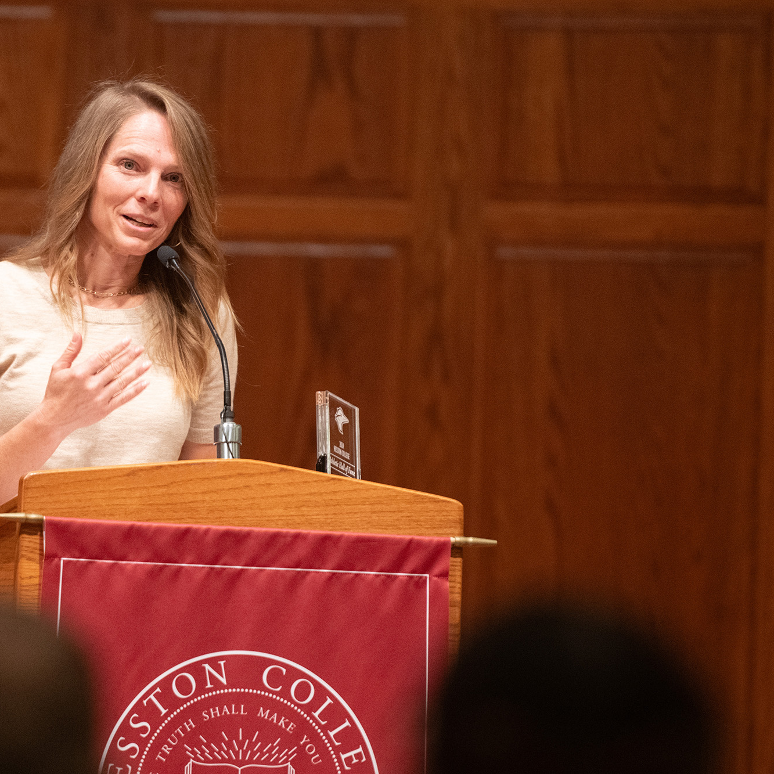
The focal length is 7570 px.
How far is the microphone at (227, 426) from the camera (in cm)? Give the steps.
Edge pixels: (173, 249), (236, 458)
Actual size across the line of sight ≈ 28.4 cm
Size in the image = sqrt((236 - 173)^2 + (458 - 249)^2) = 218 px
Distance = focal length * actual size / size in the image = 7570 * 28.4 / 218 = 986.2 cm
